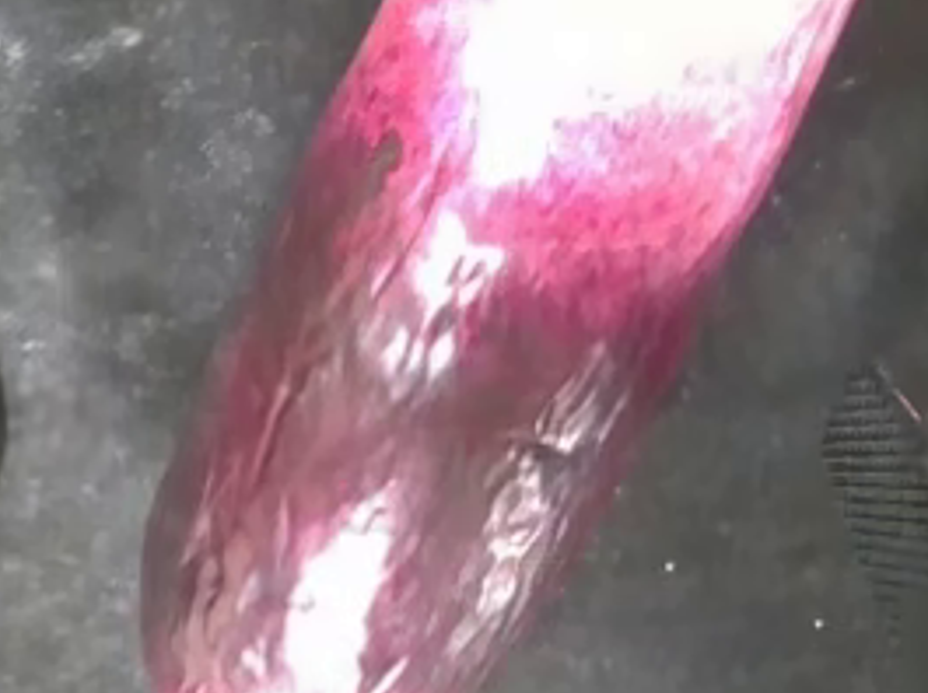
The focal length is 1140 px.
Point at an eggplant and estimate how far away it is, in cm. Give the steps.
Location: (485, 334)
Endpoints: (305, 158), (681, 345)
Apparent span = sqrt((681 - 305)**2 + (345 - 158)**2) = 420 px
Real span ~ 3.8 cm
Distance from the camera = focal length * real span / apparent span = 1140 * 3.8 / 420 = 10.3 cm
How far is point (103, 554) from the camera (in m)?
0.165
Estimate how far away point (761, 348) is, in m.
0.137
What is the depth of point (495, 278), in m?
0.095
